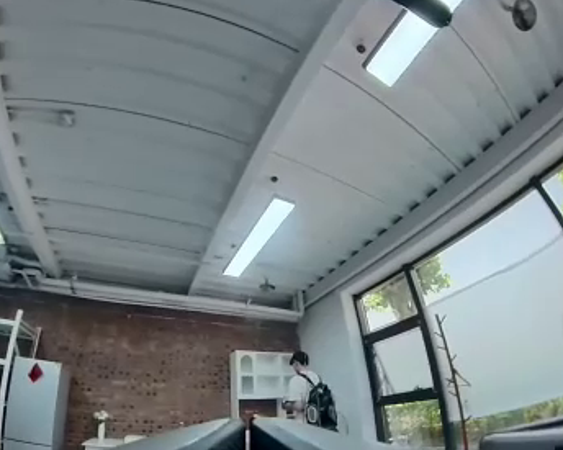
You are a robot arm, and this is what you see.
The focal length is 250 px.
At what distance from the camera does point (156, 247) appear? 2.64 m
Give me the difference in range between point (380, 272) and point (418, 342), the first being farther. 0.49 m
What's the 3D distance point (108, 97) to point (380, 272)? 3.21 m
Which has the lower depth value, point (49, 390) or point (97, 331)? point (49, 390)
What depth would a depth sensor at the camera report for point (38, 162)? 1.55 m
